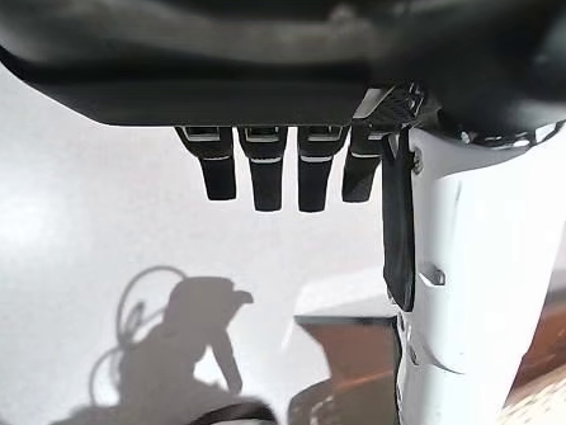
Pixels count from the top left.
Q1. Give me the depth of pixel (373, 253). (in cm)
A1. Approx. 67.6 centimetres

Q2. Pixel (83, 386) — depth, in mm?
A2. Approx. 510 millimetres

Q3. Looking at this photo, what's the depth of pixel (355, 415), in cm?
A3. Approx. 57.2 centimetres

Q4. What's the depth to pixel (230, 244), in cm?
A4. Approx. 62.4 centimetres

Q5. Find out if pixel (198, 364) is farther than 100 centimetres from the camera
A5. No

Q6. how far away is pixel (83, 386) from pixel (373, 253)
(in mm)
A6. Approx. 462 millimetres

